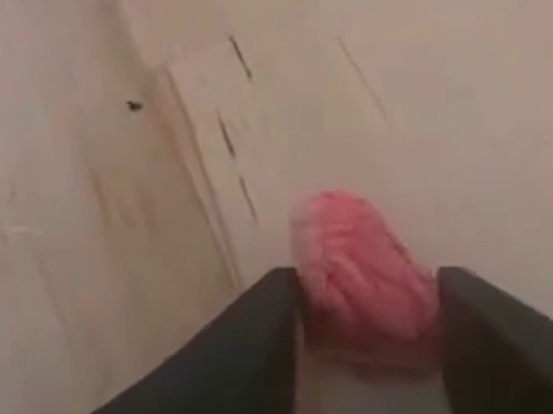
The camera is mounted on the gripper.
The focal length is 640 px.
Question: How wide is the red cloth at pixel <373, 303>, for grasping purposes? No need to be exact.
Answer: about 2 cm

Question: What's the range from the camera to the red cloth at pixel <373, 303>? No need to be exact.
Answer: about 10 cm

